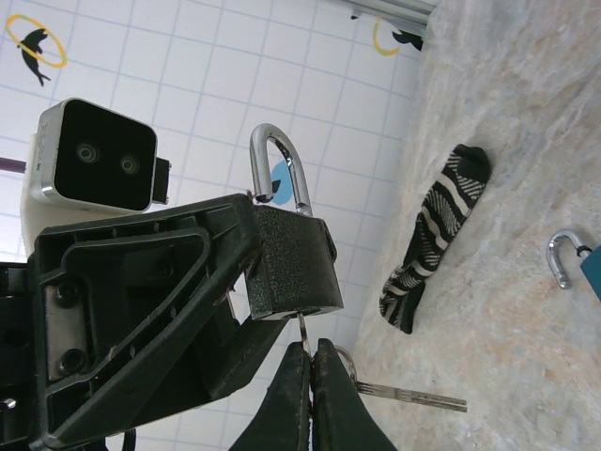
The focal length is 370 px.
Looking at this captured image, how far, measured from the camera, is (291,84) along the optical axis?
27.30 inches

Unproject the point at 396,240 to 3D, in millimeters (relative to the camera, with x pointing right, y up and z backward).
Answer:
(145, -22, -576)

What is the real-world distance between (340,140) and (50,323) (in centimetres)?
64.7

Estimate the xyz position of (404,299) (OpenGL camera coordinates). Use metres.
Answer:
(0.130, -0.095, -0.478)

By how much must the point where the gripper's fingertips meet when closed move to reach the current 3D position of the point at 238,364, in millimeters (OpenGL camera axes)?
(-26, -16, -40)

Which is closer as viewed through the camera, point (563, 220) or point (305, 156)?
point (563, 220)

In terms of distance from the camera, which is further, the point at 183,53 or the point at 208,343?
the point at 183,53

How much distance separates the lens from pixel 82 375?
0.098 meters

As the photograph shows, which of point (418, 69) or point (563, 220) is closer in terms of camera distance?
point (563, 220)

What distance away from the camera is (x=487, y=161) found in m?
0.371

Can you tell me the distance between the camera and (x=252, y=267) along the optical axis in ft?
0.301

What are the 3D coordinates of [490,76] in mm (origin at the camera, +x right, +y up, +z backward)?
(209, 167, -407)

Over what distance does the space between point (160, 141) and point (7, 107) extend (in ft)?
0.859

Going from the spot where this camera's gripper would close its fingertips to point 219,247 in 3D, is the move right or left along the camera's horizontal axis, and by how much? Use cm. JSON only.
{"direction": "left", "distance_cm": 2.4}

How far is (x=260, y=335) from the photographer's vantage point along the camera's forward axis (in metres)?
0.130

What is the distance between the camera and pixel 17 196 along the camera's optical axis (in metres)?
0.624

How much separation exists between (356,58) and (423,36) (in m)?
0.127

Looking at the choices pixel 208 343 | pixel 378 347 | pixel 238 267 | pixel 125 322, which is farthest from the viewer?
pixel 378 347

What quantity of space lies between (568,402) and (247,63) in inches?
26.46

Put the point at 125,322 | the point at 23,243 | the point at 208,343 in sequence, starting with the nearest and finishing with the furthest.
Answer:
the point at 125,322
the point at 208,343
the point at 23,243

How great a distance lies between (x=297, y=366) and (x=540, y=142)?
0.319m

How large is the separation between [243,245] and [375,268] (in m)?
0.579

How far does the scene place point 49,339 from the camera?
0.343ft

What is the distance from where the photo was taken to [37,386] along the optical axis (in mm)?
105

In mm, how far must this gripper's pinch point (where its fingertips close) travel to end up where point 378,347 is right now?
489

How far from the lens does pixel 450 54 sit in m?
0.530

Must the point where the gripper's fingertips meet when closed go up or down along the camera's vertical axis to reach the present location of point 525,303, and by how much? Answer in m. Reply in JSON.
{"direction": "down", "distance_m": 0.026}
